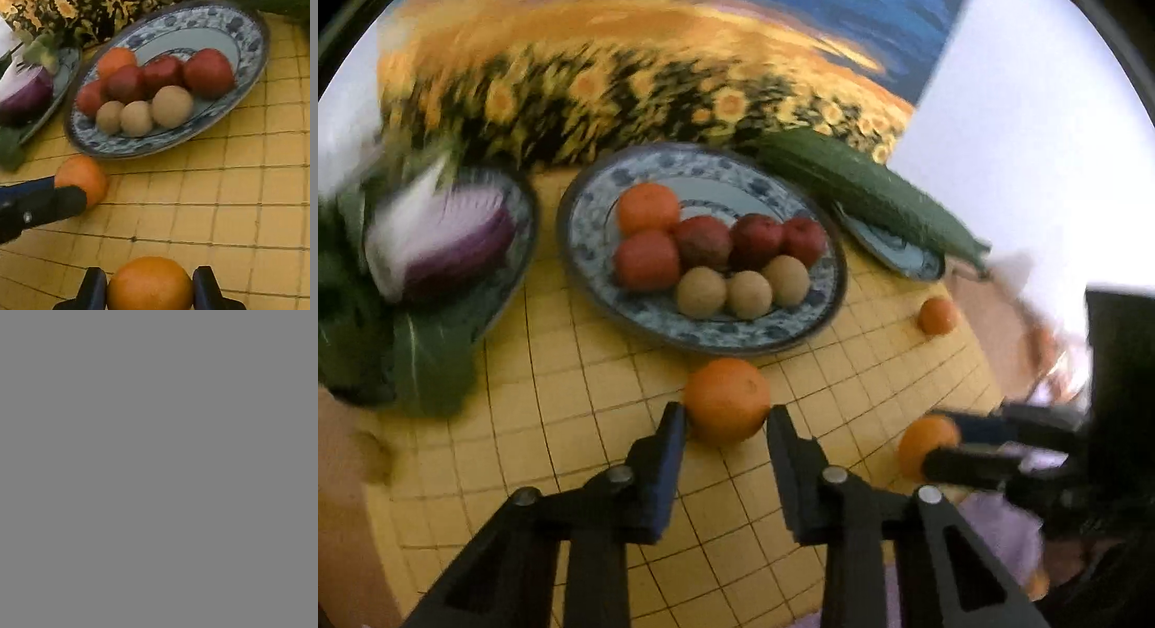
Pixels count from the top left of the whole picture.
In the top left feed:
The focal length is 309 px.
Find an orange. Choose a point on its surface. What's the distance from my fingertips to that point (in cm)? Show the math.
Where the fingertips would meet: pixel (154, 279), depth ≈ 12.9 cm
Orange: pixel (87, 176), depth ≈ 19.1 cm
Ahead = object depth − fingertip depth = 19.1 − 12.9 = 6.2 cm
Right of the fingertips ≈ -4.2 cm
Down from the fingertips ≈ -4.8 cm
Straight-line distance = √(ahead² + right² + down²) = √(6.2² + (-4.2)² + (-4.8)²) = 8.9 cm
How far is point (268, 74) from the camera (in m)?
0.185
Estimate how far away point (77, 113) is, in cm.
24.8
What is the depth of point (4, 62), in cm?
30.2
